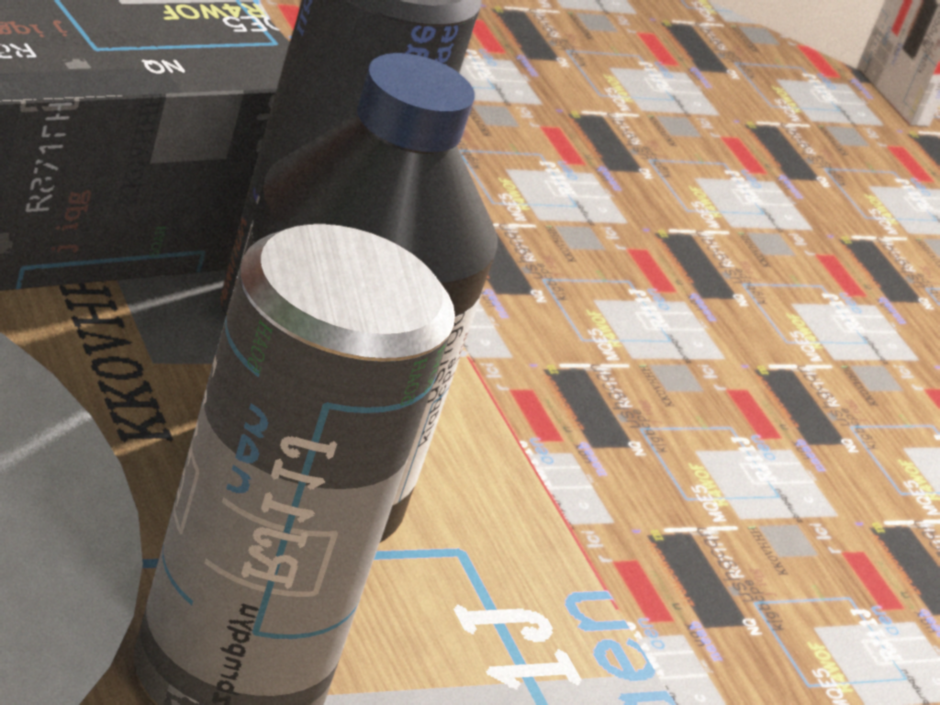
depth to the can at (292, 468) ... 0.57 meters
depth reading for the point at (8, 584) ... 0.63 meters
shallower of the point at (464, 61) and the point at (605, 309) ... the point at (605, 309)
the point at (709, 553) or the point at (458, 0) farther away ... the point at (709, 553)
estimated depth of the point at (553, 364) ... 2.44 meters
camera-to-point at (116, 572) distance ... 0.63 meters
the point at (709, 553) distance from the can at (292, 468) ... 1.71 meters
